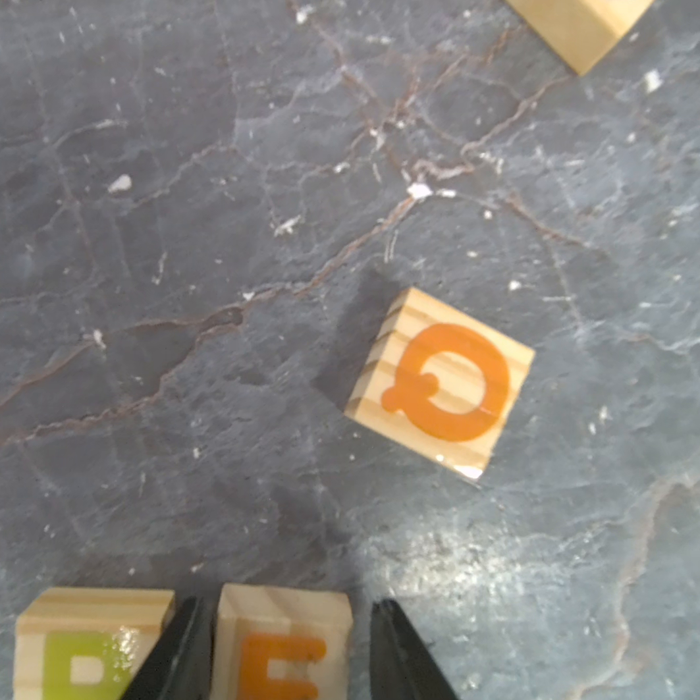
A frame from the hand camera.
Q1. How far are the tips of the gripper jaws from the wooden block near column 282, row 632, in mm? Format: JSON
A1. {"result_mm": 2}

